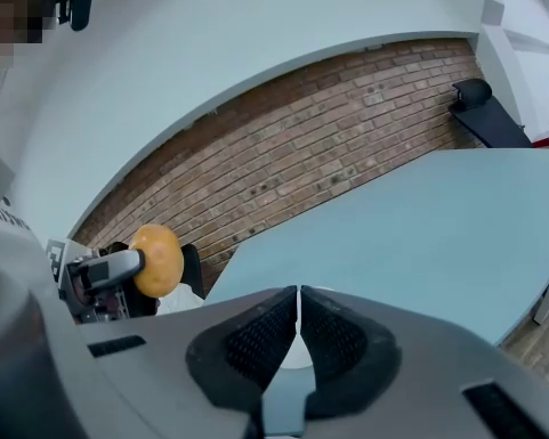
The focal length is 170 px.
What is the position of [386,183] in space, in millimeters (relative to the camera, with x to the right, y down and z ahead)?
(494, -157, 654)

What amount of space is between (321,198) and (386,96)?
67.2 cm

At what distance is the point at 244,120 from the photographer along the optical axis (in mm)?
781

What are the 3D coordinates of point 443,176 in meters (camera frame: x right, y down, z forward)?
(0.582, -0.140, 0.417)

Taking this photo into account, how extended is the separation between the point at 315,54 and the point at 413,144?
70.2 centimetres

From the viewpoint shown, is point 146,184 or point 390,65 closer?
point 390,65

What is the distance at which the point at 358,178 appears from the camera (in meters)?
0.801

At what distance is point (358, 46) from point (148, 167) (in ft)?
4.340

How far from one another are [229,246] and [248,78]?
85.4 cm

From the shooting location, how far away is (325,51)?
55.0 cm

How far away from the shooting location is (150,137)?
718 millimetres

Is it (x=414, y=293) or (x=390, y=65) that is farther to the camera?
(x=390, y=65)

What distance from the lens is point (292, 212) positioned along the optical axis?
2.917 feet

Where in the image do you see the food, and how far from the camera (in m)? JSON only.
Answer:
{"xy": [159, 259], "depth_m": 0.201}

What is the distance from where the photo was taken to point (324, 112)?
28.65 inches

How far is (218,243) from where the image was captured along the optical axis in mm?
985

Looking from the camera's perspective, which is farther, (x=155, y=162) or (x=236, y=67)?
(x=155, y=162)

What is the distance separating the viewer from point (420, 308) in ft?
0.576
